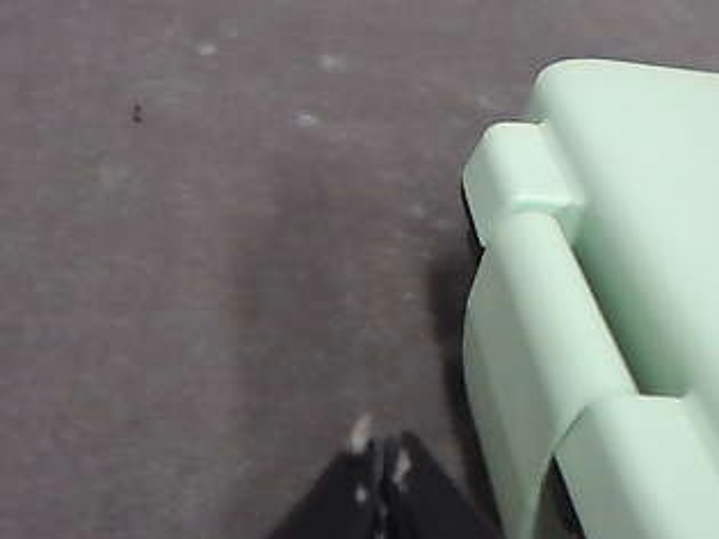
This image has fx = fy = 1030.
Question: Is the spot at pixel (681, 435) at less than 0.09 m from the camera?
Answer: no

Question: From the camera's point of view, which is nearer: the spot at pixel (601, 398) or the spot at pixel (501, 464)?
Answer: the spot at pixel (601, 398)

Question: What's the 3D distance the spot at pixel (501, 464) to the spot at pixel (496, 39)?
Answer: approximately 0.374 m

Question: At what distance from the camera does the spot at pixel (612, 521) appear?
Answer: approximately 0.199 m

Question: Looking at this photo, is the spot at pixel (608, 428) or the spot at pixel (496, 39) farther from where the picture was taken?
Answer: the spot at pixel (496, 39)

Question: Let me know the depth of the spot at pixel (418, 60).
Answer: approximately 0.552 m

